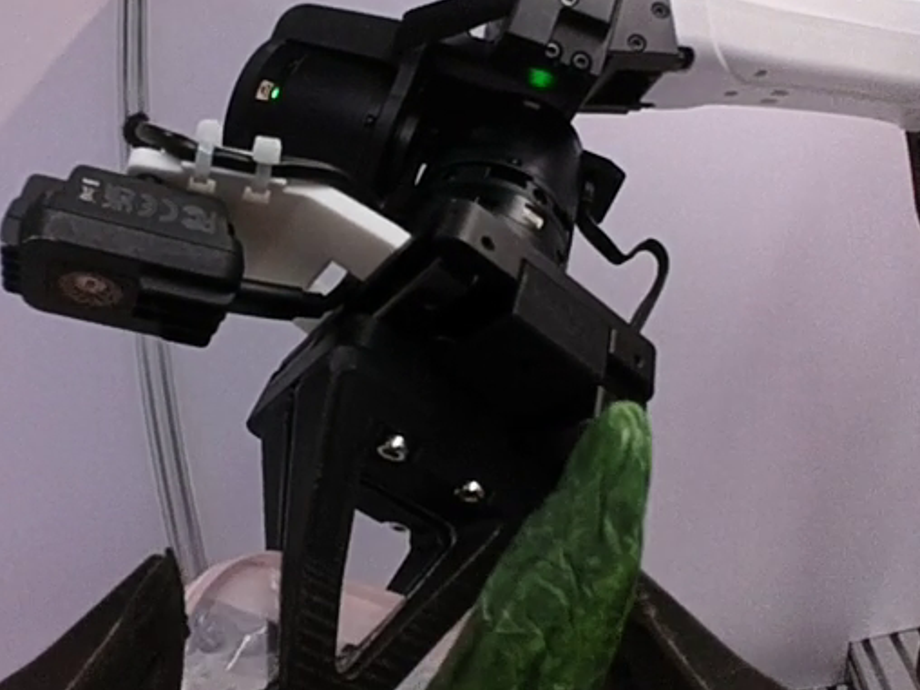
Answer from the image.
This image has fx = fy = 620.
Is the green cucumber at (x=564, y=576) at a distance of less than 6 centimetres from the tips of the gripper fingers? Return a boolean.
True
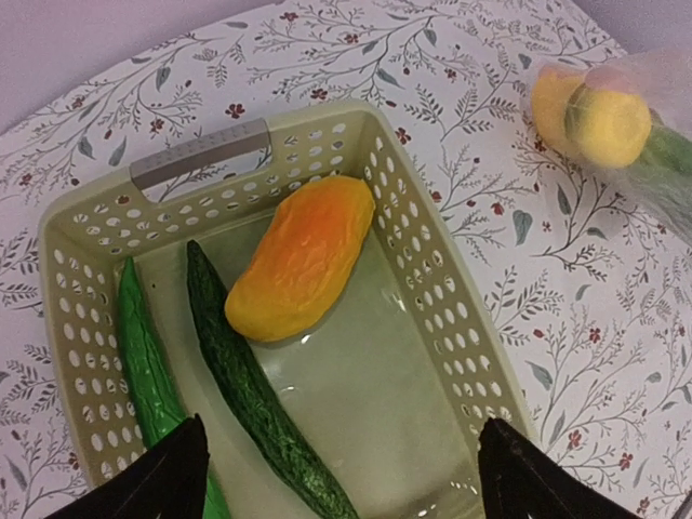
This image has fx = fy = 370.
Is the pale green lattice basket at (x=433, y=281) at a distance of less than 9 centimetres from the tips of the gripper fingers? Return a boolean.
False
